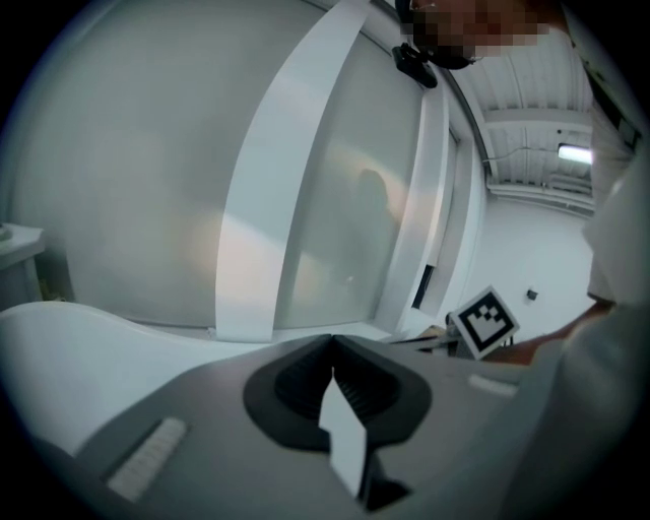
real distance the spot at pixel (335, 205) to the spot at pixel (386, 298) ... 30.7 inches
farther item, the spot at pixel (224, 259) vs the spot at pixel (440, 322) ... the spot at pixel (440, 322)
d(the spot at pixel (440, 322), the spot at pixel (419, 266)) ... 52.0 inches
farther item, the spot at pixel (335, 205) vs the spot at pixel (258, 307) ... the spot at pixel (335, 205)
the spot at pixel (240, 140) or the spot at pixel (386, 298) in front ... the spot at pixel (240, 140)
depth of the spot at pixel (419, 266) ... 37.0 inches
